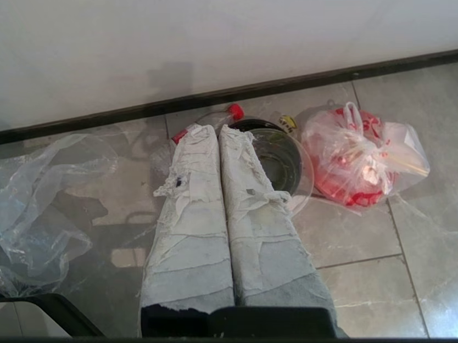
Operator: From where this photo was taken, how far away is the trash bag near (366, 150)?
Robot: 60.9cm
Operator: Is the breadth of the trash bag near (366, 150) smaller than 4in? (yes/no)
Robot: No
